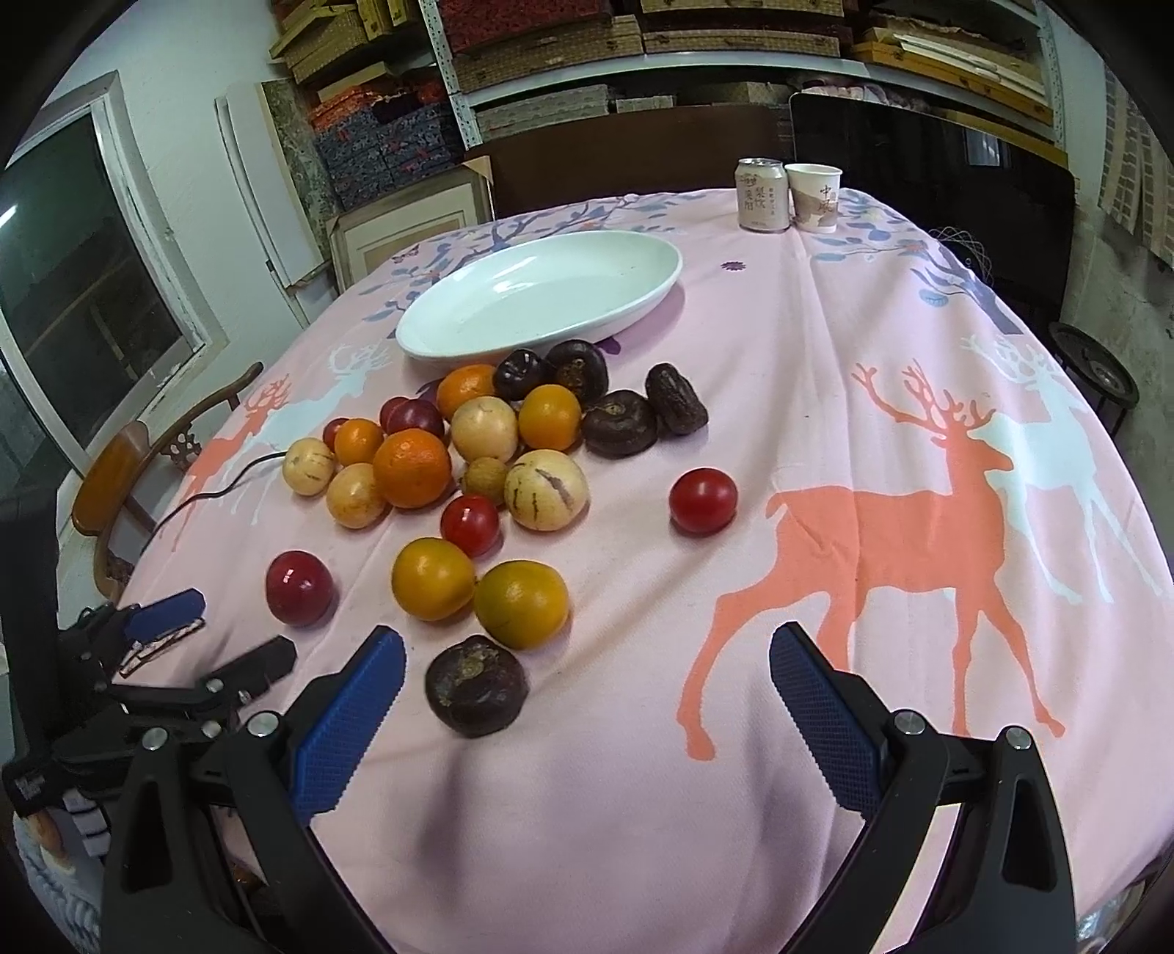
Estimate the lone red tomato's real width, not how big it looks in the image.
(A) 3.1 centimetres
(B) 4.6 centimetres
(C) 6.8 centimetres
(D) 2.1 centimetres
A

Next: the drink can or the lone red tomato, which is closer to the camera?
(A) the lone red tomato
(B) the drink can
A

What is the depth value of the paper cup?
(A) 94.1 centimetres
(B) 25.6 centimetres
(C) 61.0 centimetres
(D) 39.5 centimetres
D

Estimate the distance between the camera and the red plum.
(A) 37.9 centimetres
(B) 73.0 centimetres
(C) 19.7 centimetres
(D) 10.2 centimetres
C

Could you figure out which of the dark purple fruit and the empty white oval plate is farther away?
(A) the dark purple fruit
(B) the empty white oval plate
B

